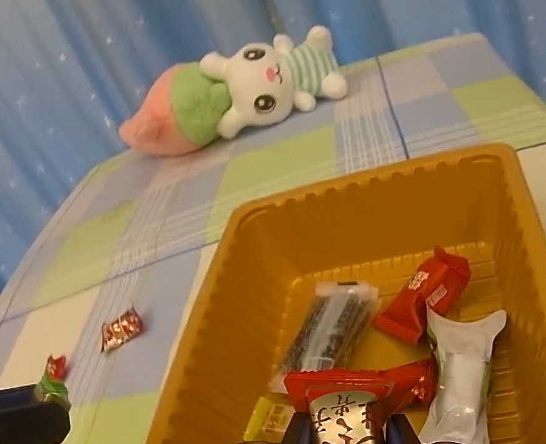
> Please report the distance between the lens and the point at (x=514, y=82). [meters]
It's about 0.490 m away.
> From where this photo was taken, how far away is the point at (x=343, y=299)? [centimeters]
Maybe 30.2 cm.
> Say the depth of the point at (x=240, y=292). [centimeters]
Estimated at 32.5 cm.
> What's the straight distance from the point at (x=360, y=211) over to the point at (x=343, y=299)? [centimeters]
My estimate is 7.1 cm.
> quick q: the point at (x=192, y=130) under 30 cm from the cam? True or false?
False.
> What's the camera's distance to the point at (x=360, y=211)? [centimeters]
That's 33.7 cm.
